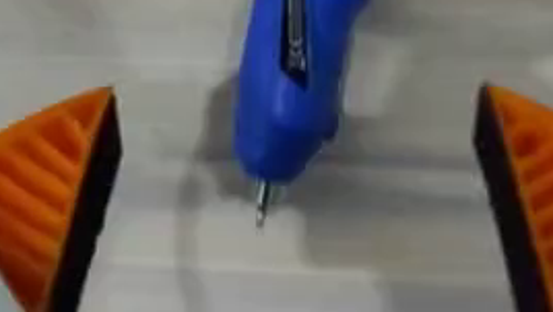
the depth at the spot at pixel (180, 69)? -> 37.5 cm
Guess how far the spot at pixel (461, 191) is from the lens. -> 37.7 cm
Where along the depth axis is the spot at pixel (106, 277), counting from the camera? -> 39.3 cm
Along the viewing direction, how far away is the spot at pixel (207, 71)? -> 37.5 cm
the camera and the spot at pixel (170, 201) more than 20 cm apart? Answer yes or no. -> yes
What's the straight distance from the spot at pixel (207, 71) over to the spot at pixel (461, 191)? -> 13.9 cm
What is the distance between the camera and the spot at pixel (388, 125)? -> 37.4 cm
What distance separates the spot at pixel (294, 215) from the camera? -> 38.3 cm
